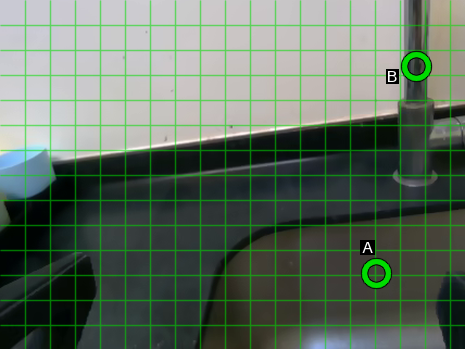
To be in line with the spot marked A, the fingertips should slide 11.7 centimeters to the right.
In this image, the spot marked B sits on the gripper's right.
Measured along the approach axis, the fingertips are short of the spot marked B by 28.5 centimeters.
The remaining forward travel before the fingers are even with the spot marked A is 21.4 centimeters.
